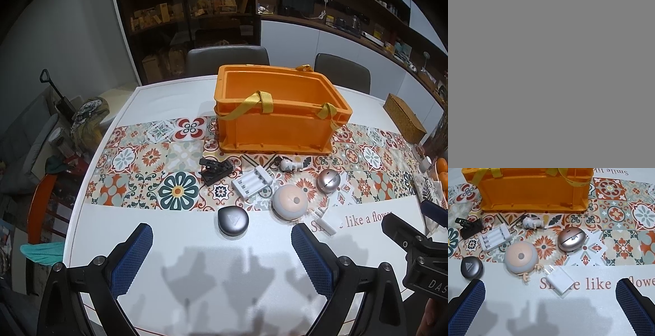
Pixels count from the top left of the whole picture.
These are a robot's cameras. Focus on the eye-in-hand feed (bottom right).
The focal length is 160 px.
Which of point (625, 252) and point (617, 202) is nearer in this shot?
point (625, 252)

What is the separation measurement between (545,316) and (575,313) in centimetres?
5.7

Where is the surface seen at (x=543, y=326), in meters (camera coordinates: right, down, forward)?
(-0.016, 0.144, 0.283)

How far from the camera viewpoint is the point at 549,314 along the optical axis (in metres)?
0.29

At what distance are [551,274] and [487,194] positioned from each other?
9.86 inches

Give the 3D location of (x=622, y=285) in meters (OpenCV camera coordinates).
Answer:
(0.050, 0.025, 0.104)

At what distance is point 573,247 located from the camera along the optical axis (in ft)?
1.08

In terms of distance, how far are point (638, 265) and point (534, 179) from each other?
296 millimetres

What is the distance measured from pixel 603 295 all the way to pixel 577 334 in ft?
0.30

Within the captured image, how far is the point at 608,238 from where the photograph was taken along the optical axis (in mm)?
356

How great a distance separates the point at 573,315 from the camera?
0.29m

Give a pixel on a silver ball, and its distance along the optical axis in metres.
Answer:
(571, 239), 0.327 metres

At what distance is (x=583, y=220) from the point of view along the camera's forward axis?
381mm

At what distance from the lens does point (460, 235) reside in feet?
1.25

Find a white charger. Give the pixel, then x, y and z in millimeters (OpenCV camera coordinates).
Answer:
[560, 278], at (17, 51, 299)

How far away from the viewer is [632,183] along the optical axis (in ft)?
1.44

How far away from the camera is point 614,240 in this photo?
0.35 metres

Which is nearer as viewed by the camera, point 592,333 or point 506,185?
point 592,333

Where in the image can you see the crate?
[532,188]

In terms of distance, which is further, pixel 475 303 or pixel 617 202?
pixel 617 202
